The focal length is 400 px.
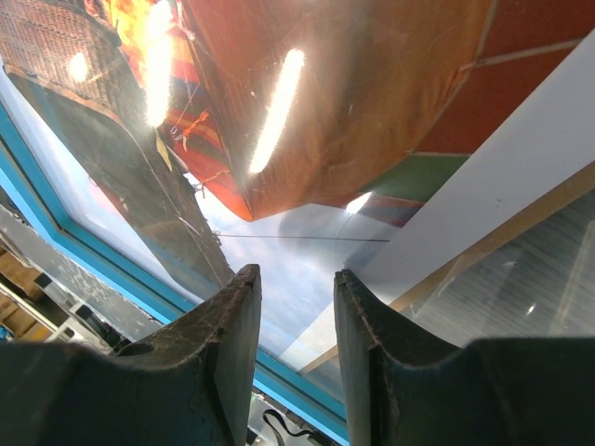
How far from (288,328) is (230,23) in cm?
17.1

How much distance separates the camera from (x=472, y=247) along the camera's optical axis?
0.106 m

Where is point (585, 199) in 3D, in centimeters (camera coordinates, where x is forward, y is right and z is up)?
(8.0, 5.9, 0.5)

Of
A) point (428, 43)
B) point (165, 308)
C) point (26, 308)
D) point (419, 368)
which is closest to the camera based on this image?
point (419, 368)

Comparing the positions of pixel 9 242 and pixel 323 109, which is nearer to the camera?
pixel 323 109

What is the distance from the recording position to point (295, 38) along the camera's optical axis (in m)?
0.089

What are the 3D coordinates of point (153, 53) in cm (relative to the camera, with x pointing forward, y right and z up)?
(12.0, -4.2, 5.0)

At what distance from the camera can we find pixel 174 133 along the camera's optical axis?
145 millimetres

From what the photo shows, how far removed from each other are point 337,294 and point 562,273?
6.2cm

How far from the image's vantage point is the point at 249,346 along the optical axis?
0.376ft

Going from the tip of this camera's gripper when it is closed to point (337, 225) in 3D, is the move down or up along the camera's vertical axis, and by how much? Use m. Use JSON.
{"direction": "up", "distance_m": 0.019}

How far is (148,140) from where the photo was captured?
0.160 m

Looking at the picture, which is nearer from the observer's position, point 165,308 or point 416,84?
point 416,84

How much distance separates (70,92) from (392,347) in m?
0.161

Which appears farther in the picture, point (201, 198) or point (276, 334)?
point (276, 334)

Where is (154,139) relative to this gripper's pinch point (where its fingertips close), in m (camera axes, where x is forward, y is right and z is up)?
(0.007, -0.055, 0.052)

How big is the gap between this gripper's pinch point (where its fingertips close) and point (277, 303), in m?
0.066

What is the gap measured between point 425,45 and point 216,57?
0.185ft

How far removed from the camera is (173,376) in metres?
0.050

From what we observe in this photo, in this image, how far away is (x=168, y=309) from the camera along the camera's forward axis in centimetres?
28.7

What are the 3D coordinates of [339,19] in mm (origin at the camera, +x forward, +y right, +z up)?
(80, 8, 41)

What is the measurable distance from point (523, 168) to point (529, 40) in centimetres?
2.7

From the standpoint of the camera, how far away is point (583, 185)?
0.255 feet

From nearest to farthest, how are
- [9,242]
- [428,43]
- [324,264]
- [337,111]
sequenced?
1. [428,43]
2. [337,111]
3. [324,264]
4. [9,242]

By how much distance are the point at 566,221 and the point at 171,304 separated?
264 millimetres

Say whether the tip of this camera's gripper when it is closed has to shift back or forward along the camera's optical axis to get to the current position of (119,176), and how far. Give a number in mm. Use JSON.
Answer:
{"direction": "forward", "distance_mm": 51}

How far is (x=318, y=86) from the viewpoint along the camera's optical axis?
3.76 inches
